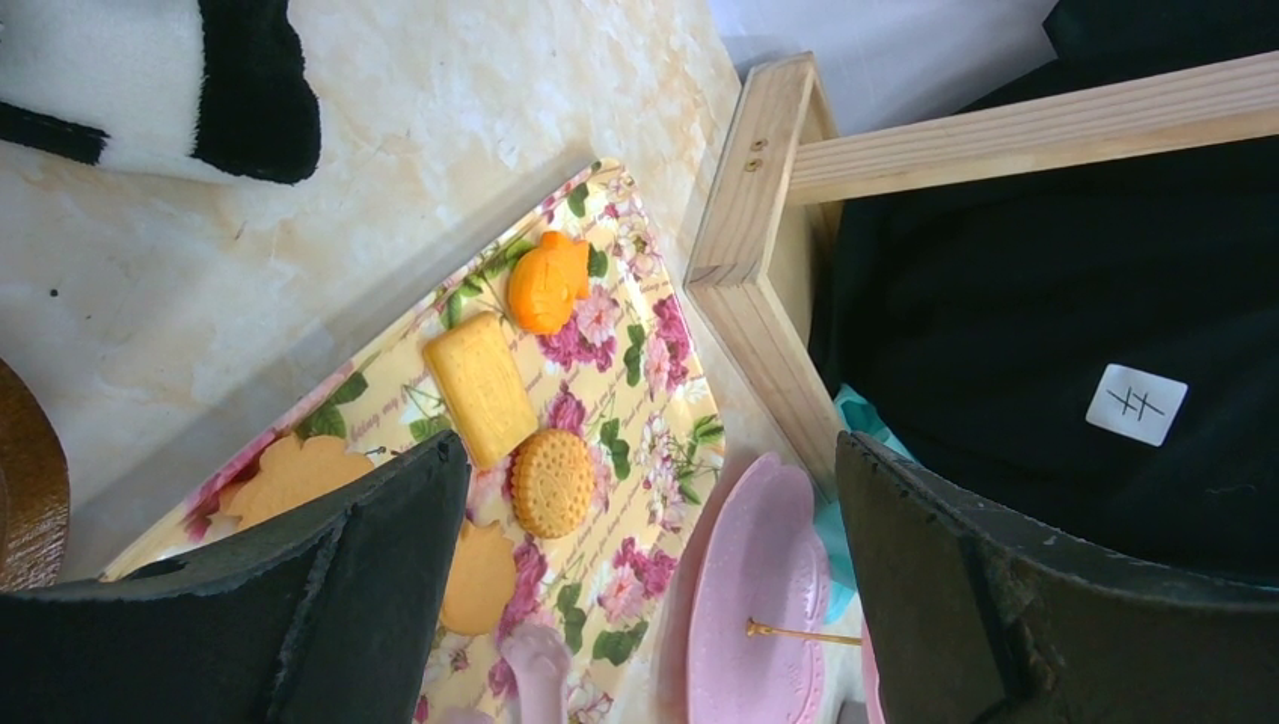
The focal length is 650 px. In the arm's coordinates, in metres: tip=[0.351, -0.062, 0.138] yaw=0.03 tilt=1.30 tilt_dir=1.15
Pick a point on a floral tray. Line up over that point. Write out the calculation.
Floral tray: at (614, 380)
Where the gripper would land: (333, 455)
Gap right in the picture: about 0.154 m
Gap up in the picture: about 0.045 m
Picture right, in the arm's axes = (cos(yaw), sin(yaw)) = (cos(0.03), sin(0.03)) = (1.000, 0.030)
Picture up, in the arm's axes = (-sin(yaw), cos(yaw)) = (-0.030, 1.000)
Move = gap right * picture right + gap up * picture up = 0.154 * (1.000, 0.030) + 0.045 * (-0.030, 1.000) = (0.153, 0.050) m
New position = tip + move = (0.351, -0.062) + (0.153, 0.050) = (0.504, -0.012) m
Length of the move = sqrt(0.153^2 + 0.050^2) = 0.161 m
Already lined up (within 0.02 m)? 0.161 >= 0.02, so no
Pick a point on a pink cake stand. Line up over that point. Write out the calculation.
Pink cake stand: at (757, 677)
Where the gripper would land: (333, 455)
Gap right in the picture: about 0.367 m
Gap up in the picture: about -0.156 m
Picture right, in the arm's axes = (cos(yaw), sin(yaw)) = (cos(0.03), sin(0.03)) = (1.000, 0.030)
Picture up, in the arm's axes = (-sin(yaw), cos(yaw)) = (-0.030, 1.000)
Move = gap right * picture right + gap up * picture up = 0.367 * (1.000, 0.030) + (-0.156) * (-0.030, 1.000) = (0.372, -0.145) m
New position = tip + move = (0.351, -0.062) + (0.372, -0.145) = (0.723, -0.207) m
Length of the move = sqrt(0.372^2 + (-0.145)^2) = 0.399 m
Already lined up (within 0.02 m)? 0.399 >= 0.02, so no
